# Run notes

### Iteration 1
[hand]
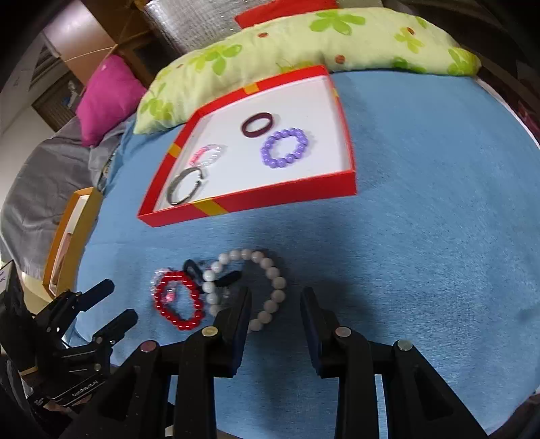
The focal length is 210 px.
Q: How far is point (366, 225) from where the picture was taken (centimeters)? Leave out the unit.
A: 15.0

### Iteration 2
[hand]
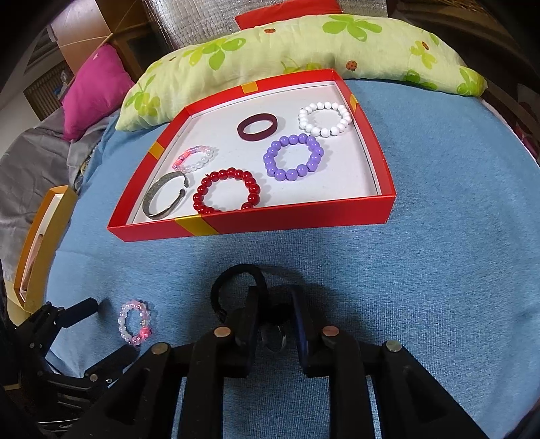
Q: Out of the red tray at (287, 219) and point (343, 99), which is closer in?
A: red tray at (287, 219)
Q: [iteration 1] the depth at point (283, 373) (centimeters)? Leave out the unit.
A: 12.7
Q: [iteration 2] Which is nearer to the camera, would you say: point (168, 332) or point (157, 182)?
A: point (168, 332)
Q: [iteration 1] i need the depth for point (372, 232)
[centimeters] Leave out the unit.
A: 14.6
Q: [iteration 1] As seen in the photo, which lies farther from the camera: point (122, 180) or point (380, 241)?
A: point (122, 180)
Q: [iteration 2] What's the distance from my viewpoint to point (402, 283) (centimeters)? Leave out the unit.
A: 10.9
